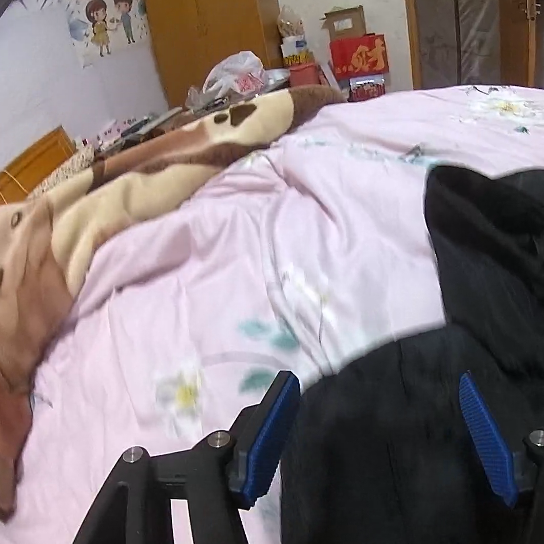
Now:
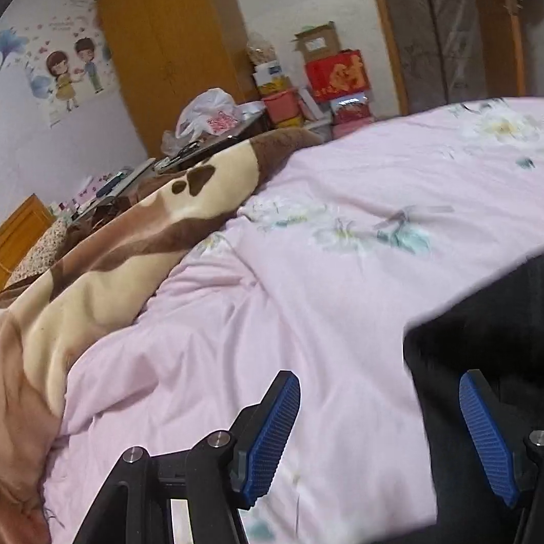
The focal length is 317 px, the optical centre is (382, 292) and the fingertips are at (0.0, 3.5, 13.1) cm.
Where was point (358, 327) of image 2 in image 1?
[383, 203]
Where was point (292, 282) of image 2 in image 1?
[327, 176]
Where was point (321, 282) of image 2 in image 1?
[353, 176]
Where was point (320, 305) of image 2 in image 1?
[351, 189]
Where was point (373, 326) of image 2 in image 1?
[396, 203]
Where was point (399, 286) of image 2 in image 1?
[416, 181]
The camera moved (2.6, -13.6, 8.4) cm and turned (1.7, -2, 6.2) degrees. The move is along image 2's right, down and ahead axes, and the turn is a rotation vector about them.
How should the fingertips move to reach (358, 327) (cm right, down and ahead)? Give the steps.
Match in image 1: (383, 203)
Lens distortion: small
Corrected for the turn = (383, 203) rotated by (-1.7, 2, -6.2) degrees = (385, 213)
Shift in y = 213 − 327 = -114 px
Pixels from centre = 213 − 292 = -79 px
Depth = (focal length × move down − pixels from centre × move ahead) / shift = (317 × (-13.6) − (-79) × 8.4) / (-114) = (-4311.2 − (-663.6)) / (-114) = -3647.6 / (-114) = 32.0 cm
Right of the camera = (x − centre x) × depth / focal length = (358 − 382) × 32.0 / 317 = -2.4 cm
Down from the camera = (y − centre y) × depth / focal length = (327 − 292) × 32.0 / 317 = 3.5 cm
Offset = (right, down, depth) − fingertips = (-2.4, 3.5, 32.0) − (0.0, 3.5, 13.1) = (-2.4, 0.0, 18.9) cm
If I closed now, would that point be between the fingertips? no
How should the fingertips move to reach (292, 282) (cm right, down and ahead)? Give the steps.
Match in image 1: (327, 176)
Lens distortion: too large to triangulate
Depth by eye ≈ 36.9 cm
Right of the camera ≈ -10.8 cm
Down from the camera ≈ -1.2 cm
Offset = (right, down, depth) − fingertips = (-10.8, -1.2, 36.9) − (0.0, 3.5, 13.1) = (-10.8, -4.7, 23.8) cm
If I closed now, would that point be between the fingertips? no
